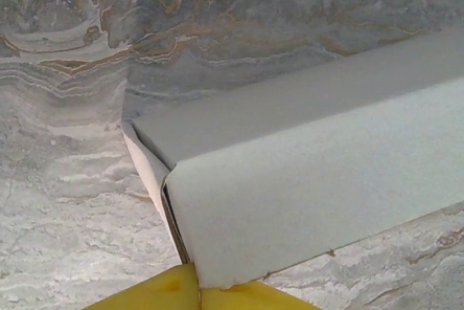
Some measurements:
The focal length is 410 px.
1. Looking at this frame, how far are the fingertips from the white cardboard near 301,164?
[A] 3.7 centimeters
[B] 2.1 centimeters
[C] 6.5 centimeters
[A]
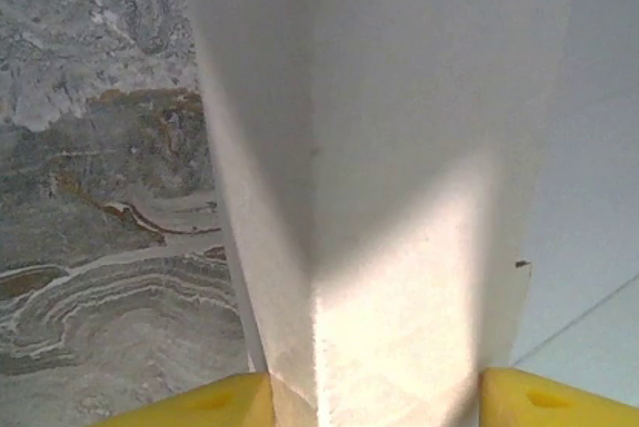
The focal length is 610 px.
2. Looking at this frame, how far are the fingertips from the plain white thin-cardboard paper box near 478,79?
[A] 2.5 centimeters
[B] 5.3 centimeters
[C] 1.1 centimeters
[B]
